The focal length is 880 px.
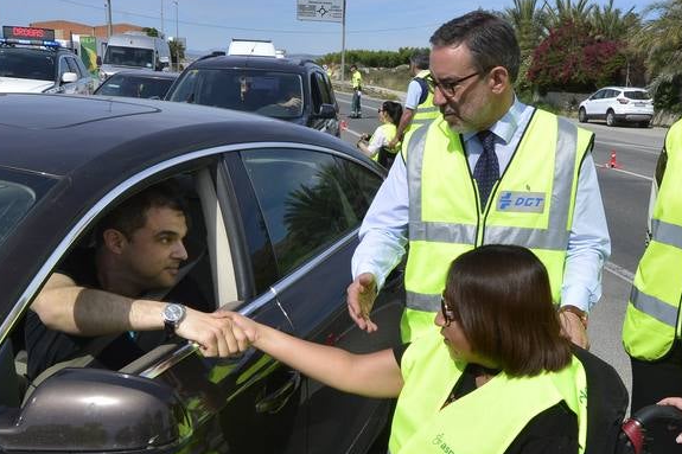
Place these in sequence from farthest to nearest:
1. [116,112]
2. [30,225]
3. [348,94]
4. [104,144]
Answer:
[348,94]
[116,112]
[104,144]
[30,225]

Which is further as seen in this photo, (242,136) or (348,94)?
(348,94)

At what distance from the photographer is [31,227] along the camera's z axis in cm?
183

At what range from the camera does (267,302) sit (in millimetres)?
2552

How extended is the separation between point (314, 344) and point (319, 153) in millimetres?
1157

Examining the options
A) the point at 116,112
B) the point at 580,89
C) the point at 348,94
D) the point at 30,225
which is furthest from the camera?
the point at 348,94

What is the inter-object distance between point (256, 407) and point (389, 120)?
284 inches

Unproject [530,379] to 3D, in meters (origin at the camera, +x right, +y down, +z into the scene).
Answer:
(0.42, 0.34, 1.91)

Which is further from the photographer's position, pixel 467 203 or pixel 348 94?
pixel 348 94

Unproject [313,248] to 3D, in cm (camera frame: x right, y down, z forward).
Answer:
(-9, 8, 300)

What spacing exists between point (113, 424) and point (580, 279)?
154 cm

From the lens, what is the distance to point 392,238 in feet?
9.19

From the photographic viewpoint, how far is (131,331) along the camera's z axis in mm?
2214

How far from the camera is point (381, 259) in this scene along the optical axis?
108 inches

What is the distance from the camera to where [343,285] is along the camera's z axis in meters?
2.98

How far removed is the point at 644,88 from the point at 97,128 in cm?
3938

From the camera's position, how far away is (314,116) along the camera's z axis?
9578mm

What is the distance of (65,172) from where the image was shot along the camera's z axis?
6.60ft

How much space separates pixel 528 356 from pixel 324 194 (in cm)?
151

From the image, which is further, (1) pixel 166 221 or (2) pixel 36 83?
(2) pixel 36 83

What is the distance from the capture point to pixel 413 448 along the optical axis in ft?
6.45

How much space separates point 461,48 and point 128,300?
3.81ft

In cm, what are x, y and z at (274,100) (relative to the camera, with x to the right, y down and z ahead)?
(-70, -135, 973)
